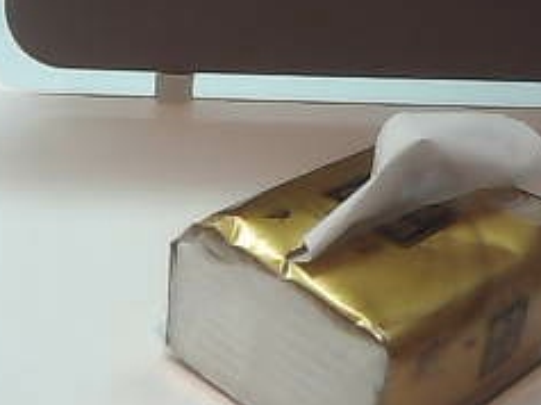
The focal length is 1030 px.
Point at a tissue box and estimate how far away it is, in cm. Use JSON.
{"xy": [385, 317], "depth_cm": 32.7}
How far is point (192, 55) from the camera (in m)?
0.61
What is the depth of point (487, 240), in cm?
37.3
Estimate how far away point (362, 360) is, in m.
0.33
